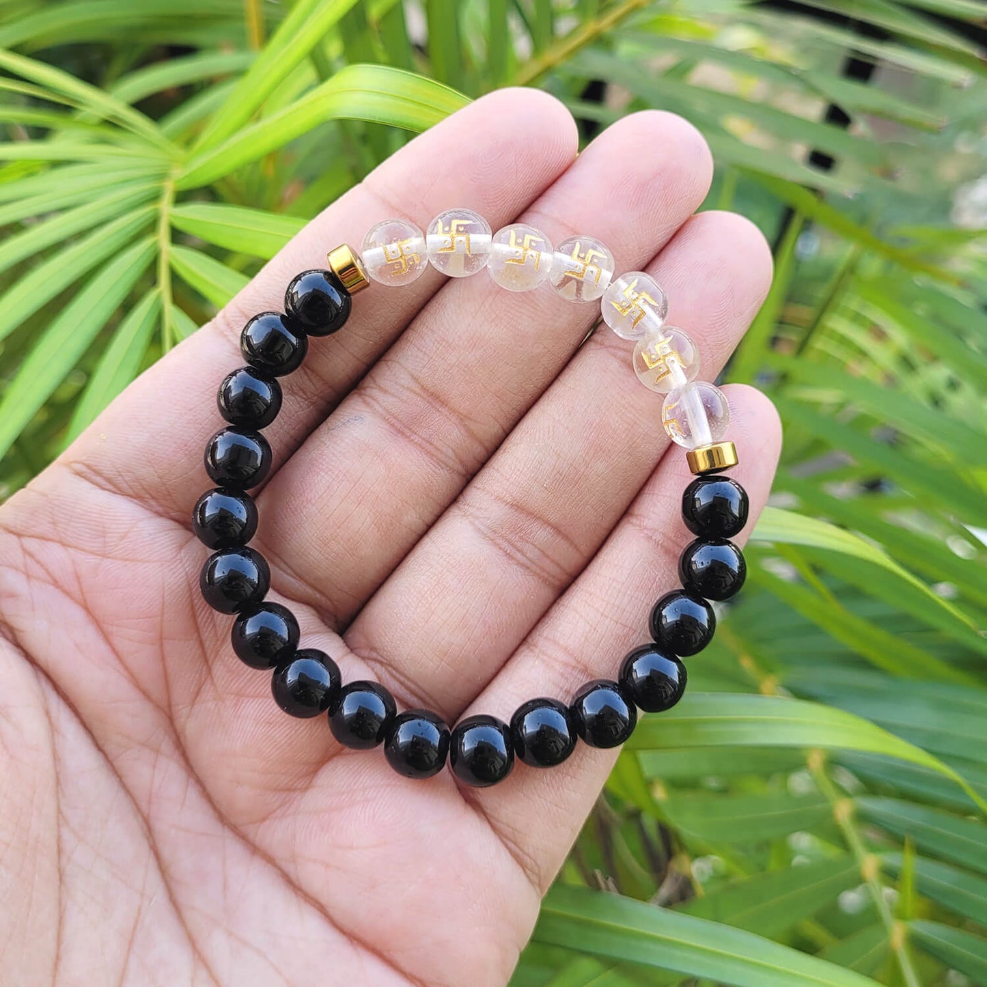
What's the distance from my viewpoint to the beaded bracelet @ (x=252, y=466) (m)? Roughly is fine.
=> I'd estimate 0.16 m.
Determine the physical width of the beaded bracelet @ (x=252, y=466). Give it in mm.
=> 68 mm or so.
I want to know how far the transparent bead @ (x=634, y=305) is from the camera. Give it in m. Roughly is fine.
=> I'd estimate 0.16 m.
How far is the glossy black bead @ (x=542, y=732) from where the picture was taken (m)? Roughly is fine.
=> Close to 0.15 m.
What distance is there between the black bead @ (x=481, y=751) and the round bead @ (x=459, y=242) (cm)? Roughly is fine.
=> I'd say 6 cm.
